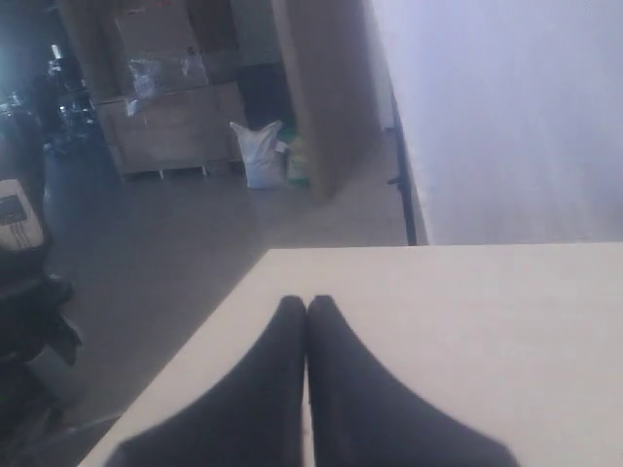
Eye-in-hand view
The spot at (227, 99) vs the spot at (495, 300), which is nearer the lens?
Should be the spot at (495, 300).

Of the spot at (191, 315) and the spot at (197, 121), which has the smaller depth?
Going with the spot at (191, 315).

What's the z-distance of the spot at (244, 45) from the camera?
343 cm, roughly.

Depth estimate for the spot at (110, 320), please.
The camera is 203 cm from the spot at (110, 320).

